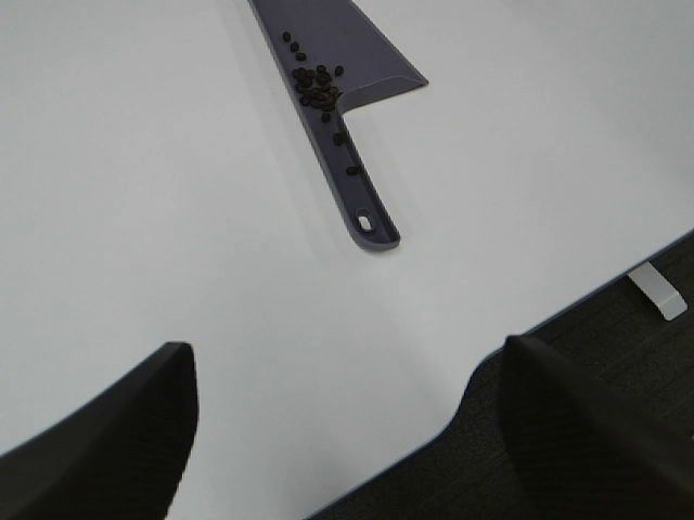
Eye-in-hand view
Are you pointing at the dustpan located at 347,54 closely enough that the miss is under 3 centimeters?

No

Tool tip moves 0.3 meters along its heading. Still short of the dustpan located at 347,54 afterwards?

Yes

